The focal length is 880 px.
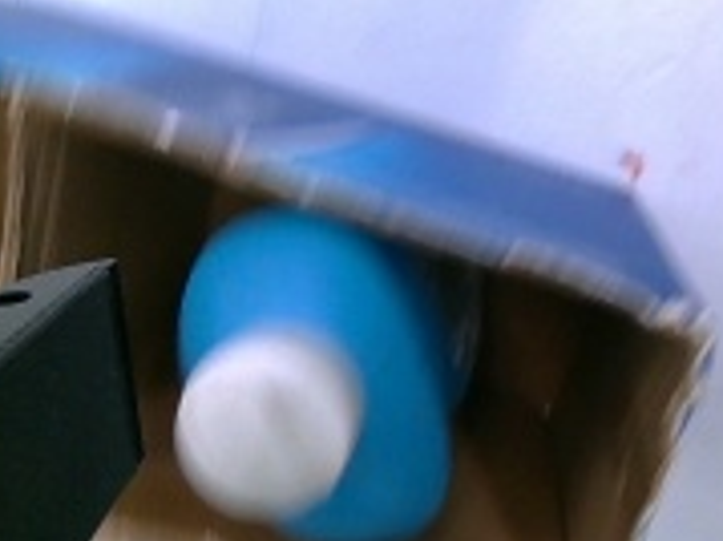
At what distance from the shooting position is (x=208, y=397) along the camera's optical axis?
0.534 feet

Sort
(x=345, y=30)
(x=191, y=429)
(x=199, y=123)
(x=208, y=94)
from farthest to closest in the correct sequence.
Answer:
(x=345, y=30) > (x=208, y=94) > (x=199, y=123) > (x=191, y=429)

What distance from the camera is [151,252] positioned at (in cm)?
29.3

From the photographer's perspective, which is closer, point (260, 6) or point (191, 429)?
point (191, 429)

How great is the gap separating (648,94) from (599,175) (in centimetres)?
3.5

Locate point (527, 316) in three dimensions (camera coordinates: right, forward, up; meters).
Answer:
(0.067, 0.346, -0.018)

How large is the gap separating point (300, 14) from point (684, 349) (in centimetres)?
20.8

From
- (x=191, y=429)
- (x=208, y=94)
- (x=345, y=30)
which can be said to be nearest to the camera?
(x=191, y=429)

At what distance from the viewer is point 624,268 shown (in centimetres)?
19.1

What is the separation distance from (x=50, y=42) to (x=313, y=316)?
0.124 metres

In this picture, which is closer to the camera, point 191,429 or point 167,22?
point 191,429

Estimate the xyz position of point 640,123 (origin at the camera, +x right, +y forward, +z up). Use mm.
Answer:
(106, 323, 56)

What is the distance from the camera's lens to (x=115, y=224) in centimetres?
25.5

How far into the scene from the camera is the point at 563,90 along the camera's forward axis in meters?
0.325

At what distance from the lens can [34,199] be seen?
19.9cm

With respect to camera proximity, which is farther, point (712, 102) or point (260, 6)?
point (260, 6)

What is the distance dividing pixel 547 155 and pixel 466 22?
59 mm

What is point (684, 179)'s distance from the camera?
32.5 cm

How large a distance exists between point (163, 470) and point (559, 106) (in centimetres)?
19.1

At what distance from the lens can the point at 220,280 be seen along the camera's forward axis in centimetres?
19.3

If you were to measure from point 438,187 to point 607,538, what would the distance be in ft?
0.323

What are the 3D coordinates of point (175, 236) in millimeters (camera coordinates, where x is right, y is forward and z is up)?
(-63, 316, 12)

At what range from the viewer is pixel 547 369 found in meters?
0.349
